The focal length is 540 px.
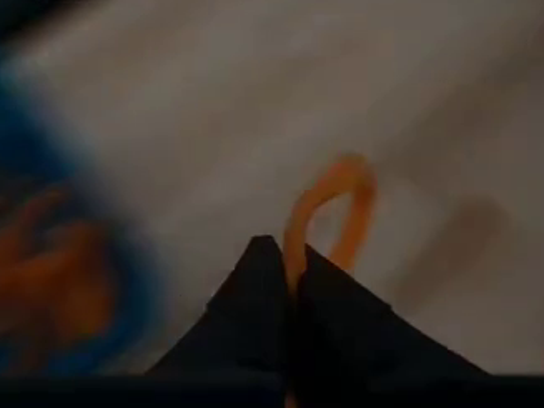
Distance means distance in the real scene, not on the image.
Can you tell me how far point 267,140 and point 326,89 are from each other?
5.4cm

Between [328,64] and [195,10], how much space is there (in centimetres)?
10.3

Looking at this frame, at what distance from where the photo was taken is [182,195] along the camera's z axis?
0.317 m

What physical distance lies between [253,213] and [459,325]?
124 millimetres

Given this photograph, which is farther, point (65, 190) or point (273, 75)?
point (273, 75)

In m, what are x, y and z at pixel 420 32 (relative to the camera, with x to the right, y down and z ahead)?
(0.099, -0.116, 0.363)

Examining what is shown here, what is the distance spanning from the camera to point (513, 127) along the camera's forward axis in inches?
13.15

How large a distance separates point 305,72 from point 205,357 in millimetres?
309

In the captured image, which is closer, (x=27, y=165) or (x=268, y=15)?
(x=27, y=165)

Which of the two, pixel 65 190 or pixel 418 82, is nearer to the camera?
pixel 65 190

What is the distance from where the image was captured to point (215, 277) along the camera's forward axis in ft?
0.976

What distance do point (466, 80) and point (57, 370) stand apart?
29.5cm

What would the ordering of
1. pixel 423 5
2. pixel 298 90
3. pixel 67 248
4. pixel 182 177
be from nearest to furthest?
1. pixel 67 248
2. pixel 182 177
3. pixel 298 90
4. pixel 423 5

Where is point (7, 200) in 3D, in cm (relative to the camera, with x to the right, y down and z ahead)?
(-15.8, -0.2, 31.2)

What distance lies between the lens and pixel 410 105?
0.340m

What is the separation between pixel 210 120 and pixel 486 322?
19.4 centimetres

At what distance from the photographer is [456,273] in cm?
29.8

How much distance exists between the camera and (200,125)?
1.101 ft

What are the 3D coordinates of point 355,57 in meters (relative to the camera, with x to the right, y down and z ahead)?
(0.054, -0.097, 0.355)

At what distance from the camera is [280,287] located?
8.4 cm

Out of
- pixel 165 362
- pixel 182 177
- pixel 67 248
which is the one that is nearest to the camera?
pixel 165 362

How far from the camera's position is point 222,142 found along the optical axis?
0.330 m

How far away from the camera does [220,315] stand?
0.240ft
